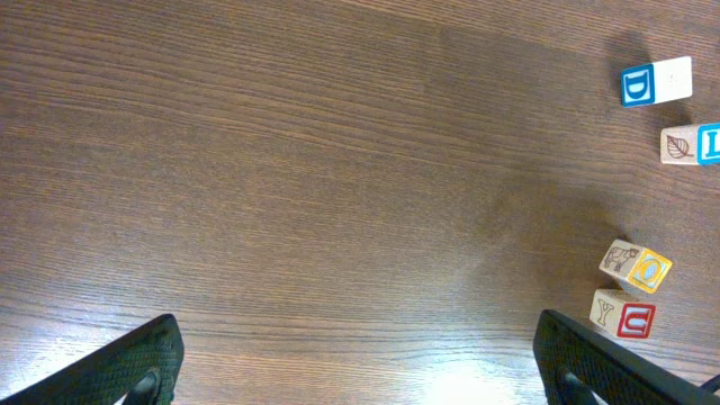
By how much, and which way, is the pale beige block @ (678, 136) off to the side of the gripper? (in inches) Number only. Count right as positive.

10.1

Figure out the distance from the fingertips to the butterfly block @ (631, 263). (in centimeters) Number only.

29.6

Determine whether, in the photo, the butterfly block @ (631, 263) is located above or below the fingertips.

above

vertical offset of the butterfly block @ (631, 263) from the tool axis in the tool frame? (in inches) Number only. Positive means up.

-4.0

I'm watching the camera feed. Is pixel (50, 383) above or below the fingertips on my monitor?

below

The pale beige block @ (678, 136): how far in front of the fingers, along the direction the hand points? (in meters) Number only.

0.217

